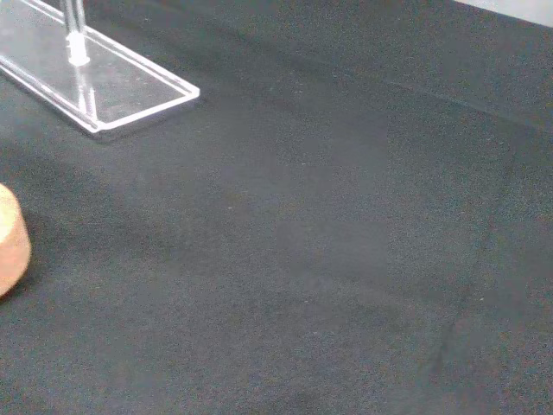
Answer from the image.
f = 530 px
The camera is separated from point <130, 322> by 25.9 cm.
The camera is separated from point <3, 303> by 25.9 cm.
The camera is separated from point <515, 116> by 47.9 cm.
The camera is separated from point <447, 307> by 29.2 cm.
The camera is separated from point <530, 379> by 26.2 cm.
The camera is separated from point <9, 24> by 48.6 cm.
